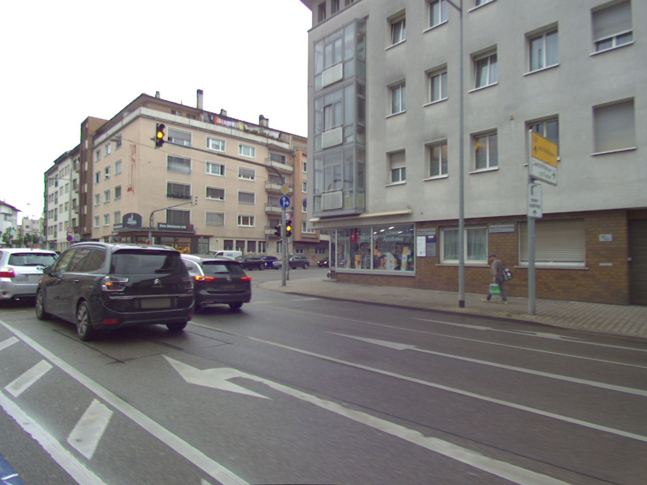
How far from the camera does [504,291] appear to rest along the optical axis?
12.7m

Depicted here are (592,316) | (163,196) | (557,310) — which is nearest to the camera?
(592,316)

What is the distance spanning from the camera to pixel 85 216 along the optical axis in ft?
173

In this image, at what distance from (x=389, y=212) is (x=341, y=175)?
304 cm

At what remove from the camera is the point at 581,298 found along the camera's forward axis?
12933 mm

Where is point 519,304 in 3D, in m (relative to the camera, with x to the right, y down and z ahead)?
(5.74, 1.79, 12.28)

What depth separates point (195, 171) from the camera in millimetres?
43929

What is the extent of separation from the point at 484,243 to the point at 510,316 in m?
5.27

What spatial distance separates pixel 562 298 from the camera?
13232mm

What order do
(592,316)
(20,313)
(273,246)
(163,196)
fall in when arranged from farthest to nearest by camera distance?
1. (273,246)
2. (163,196)
3. (592,316)
4. (20,313)

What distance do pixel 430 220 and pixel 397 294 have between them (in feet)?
10.7

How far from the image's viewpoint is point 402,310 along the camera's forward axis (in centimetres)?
1222

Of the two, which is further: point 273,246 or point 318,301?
point 273,246

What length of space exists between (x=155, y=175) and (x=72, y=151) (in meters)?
25.8

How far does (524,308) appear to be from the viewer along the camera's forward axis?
11835mm

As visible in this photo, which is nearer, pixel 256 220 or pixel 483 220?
pixel 483 220

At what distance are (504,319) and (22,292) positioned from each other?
12139mm

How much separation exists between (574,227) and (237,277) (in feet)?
35.0

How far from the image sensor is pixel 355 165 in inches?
723

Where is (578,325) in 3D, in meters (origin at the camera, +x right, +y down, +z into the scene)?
(5.83, 1.84, 9.67)

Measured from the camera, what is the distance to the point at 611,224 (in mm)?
12450

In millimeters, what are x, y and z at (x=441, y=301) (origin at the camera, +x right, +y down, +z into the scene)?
(3784, 1836, 13272)

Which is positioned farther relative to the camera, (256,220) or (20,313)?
(256,220)
